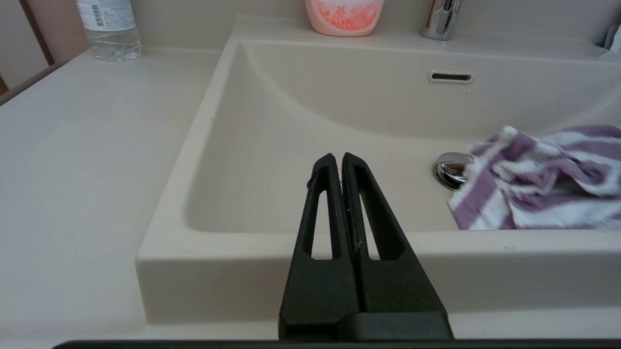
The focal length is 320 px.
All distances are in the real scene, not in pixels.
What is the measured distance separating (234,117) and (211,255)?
0.544 feet

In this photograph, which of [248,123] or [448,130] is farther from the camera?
[448,130]

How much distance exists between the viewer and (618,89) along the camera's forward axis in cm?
44.0

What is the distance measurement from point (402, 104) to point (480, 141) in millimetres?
135

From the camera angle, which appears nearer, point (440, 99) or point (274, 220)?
point (274, 220)

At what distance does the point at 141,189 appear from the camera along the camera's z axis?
0.252 m

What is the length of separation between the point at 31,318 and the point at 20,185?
0.420ft

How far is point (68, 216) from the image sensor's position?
0.226 m

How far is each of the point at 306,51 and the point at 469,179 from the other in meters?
0.257

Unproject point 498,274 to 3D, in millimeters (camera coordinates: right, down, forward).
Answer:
(93, 47, 153)

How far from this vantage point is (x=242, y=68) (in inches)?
13.77

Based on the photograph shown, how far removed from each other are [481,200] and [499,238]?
22.6 centimetres

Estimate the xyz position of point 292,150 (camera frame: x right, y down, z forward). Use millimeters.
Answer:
(-21, -34, 367)

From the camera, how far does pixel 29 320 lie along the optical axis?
0.560 ft

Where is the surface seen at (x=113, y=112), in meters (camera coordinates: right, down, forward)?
(-0.213, -0.073, 0.336)

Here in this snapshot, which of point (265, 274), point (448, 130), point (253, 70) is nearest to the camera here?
point (265, 274)

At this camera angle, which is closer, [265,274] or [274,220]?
[265,274]

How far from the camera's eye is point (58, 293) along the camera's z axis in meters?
0.183

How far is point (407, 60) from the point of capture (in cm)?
41.8

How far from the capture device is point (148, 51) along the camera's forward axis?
474 mm

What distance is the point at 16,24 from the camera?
1.500ft

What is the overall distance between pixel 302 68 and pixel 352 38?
0.293 feet

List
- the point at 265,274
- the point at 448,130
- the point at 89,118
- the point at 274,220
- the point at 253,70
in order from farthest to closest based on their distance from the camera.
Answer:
the point at 448,130 → the point at 253,70 → the point at 89,118 → the point at 274,220 → the point at 265,274
